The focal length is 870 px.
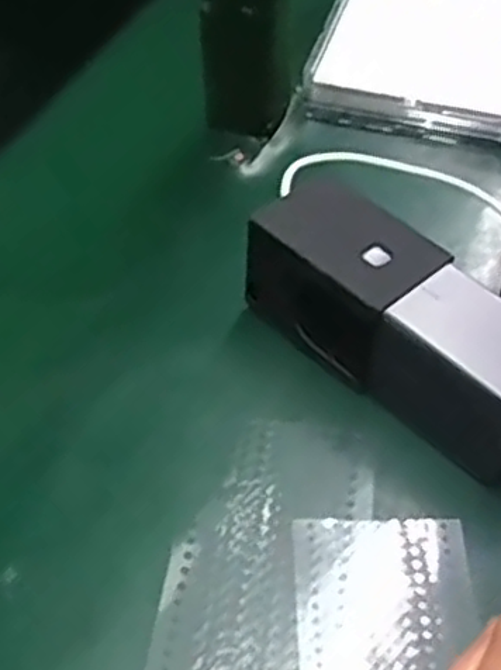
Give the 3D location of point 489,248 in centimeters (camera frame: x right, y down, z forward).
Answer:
(12.6, -4.5, 46.2)

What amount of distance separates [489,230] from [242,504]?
203 millimetres

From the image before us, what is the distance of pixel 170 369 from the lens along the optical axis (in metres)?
0.431

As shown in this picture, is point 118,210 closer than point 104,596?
No

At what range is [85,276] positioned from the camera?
48.8 cm

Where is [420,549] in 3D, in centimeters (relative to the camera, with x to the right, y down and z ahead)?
(6.9, 8.8, 35.2)

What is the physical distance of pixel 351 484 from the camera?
377 millimetres

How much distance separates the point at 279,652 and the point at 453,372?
13.3cm

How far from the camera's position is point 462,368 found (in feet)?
1.168

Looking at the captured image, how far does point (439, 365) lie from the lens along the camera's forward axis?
364 mm

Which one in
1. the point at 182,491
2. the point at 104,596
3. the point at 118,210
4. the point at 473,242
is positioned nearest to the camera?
the point at 104,596

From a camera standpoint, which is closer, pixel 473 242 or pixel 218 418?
pixel 218 418

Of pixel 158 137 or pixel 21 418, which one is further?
pixel 158 137

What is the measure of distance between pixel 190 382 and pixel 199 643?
0.135 m

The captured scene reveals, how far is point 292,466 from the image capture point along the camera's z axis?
0.382m

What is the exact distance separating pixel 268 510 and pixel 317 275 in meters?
0.106

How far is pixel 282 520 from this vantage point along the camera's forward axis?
36.3 centimetres

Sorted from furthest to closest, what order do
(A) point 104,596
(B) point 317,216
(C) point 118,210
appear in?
(C) point 118,210 > (B) point 317,216 > (A) point 104,596

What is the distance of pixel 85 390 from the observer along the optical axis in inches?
16.82

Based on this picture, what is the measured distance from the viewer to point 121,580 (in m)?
0.348

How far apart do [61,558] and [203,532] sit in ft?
0.194

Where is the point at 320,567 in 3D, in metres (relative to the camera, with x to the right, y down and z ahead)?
(0.028, 0.095, 0.350)

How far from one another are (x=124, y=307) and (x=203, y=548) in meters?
0.161
